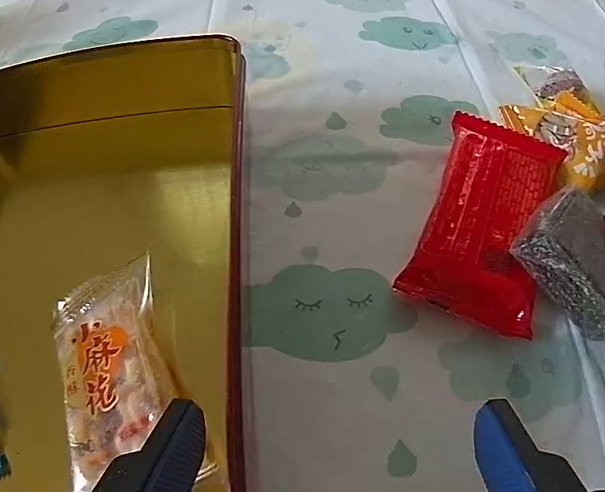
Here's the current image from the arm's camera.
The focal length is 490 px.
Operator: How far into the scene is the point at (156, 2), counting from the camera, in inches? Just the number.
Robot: 13.3
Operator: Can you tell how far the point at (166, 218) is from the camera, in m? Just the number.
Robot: 0.223
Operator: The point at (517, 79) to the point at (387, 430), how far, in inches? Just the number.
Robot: 9.5
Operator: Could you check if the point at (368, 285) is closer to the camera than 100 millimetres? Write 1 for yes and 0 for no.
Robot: 0
